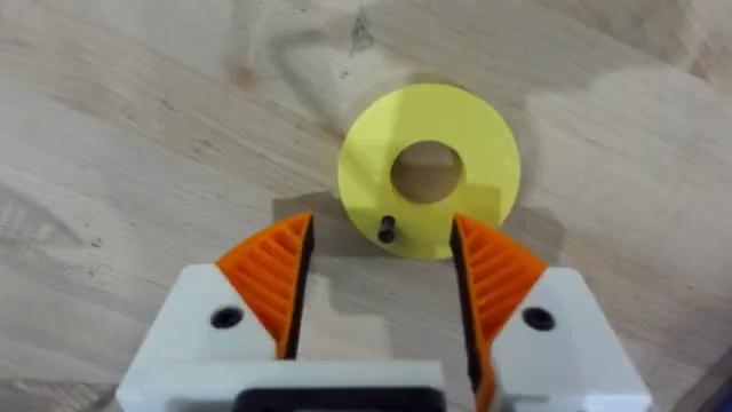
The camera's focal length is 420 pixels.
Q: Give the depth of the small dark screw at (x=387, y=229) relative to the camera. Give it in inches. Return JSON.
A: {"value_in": 8.0}
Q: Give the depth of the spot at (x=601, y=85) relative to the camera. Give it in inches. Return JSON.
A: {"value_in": 8.0}
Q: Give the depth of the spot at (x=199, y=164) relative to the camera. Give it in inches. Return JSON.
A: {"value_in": 8.9}
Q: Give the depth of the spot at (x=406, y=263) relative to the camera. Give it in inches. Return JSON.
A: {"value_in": 9.4}
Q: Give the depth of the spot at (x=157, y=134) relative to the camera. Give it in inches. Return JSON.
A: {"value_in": 8.8}
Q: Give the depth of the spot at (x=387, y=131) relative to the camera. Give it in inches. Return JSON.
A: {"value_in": 7.9}
